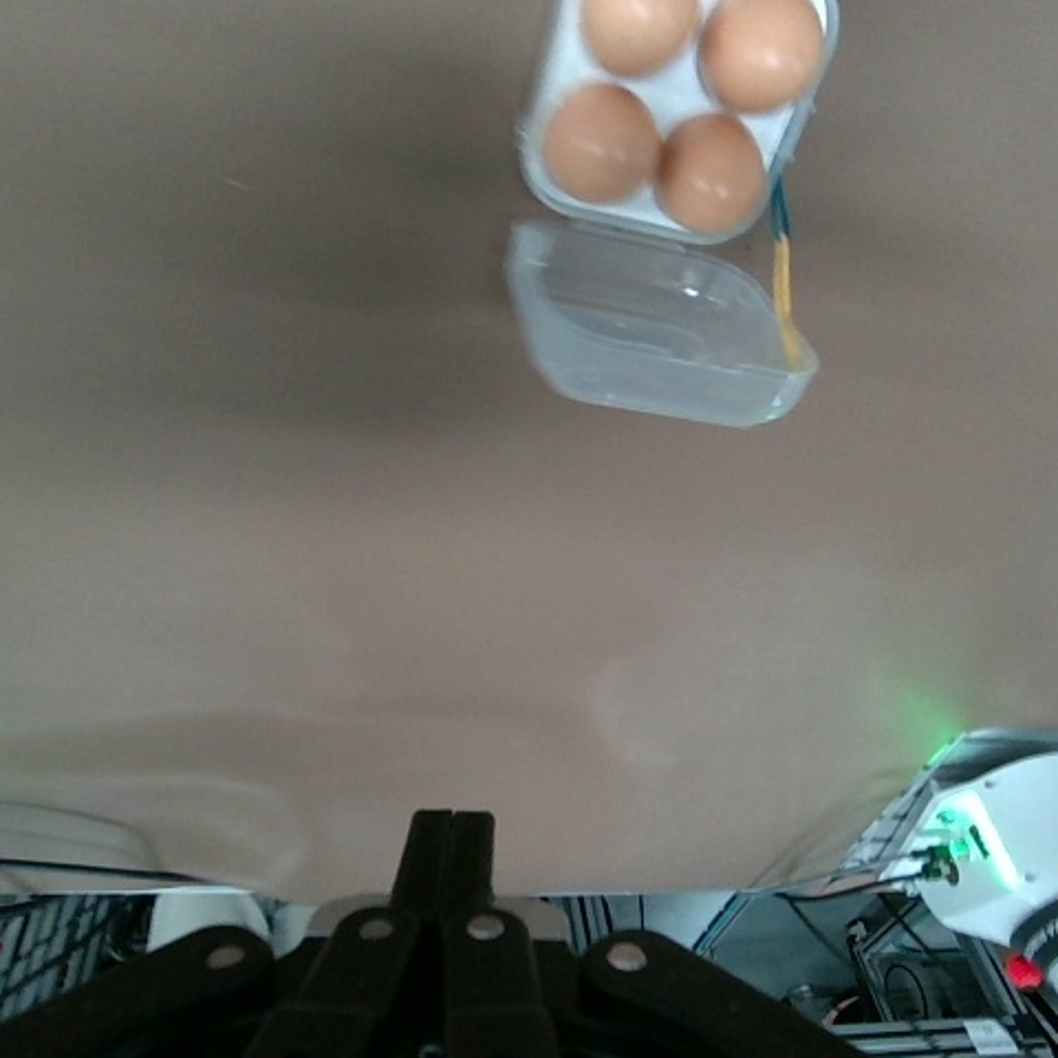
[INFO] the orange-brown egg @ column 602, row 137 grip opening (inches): 1.7
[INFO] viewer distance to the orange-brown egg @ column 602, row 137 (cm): 30.8
